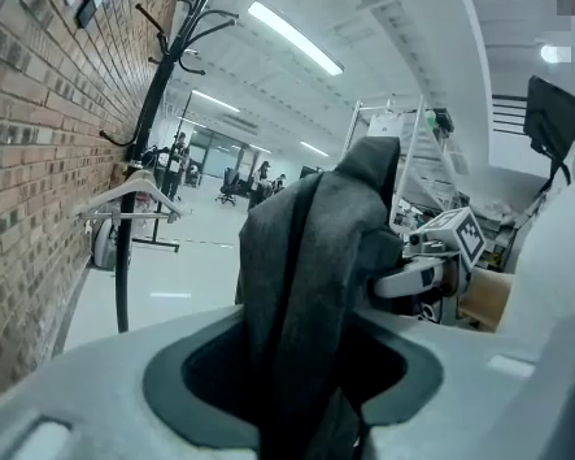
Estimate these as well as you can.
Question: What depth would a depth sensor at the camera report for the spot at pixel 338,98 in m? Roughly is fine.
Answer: Approximately 3.0 m.

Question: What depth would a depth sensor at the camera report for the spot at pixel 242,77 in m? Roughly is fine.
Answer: Approximately 3.2 m.

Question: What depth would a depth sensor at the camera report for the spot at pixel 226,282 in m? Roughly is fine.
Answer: Approximately 1.9 m.

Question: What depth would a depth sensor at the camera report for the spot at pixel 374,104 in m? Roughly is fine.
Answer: Approximately 2.8 m.

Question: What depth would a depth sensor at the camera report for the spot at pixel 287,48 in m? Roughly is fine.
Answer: Approximately 2.1 m.

